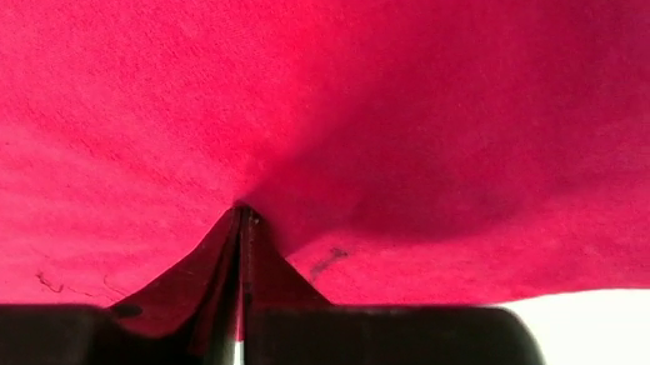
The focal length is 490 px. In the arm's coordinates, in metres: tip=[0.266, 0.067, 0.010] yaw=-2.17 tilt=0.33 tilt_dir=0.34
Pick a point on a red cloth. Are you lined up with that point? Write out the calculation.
Red cloth: pixel (393, 56)
Where the gripper would land: (243, 219)
Error right in the picture ≈ 0.035 m
Error up in the picture ≈ 0.059 m
Picture right, in the arm's axes = (cos(yaw), sin(yaw)) = (cos(-2.17), sin(-2.17)) = (-0.564, -0.826)
Picture up, in the arm's axes = (-sin(yaw), cos(yaw)) = (0.826, -0.564)
Move = error right · picture right + error up · picture up = 0.035 · (-0.564, -0.826) + 0.059 · (0.826, -0.564) = (0.029, -0.062) m
Goal = tip + move = (0.266, 0.067) + (0.029, -0.062) = (0.295, 0.005) m
Length of the move = √(0.029² + (-0.062)²) = 0.068 m
Lined up (within 0.02 m)? 0.068 ≥ 0.02, so no
